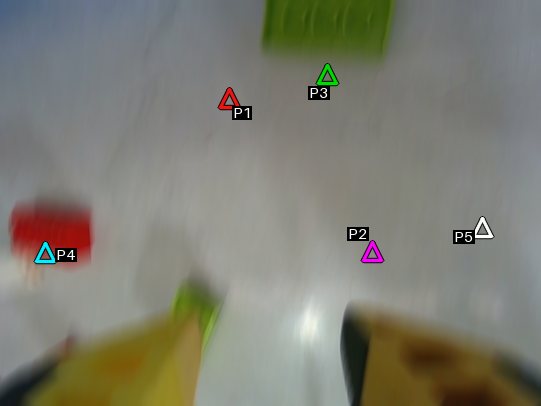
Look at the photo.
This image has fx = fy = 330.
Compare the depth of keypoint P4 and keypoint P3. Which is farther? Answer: keypoint P4
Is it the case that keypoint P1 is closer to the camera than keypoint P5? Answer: no
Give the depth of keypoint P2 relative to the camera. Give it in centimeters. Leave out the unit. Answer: 19
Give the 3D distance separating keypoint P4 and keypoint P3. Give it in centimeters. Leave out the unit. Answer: 24
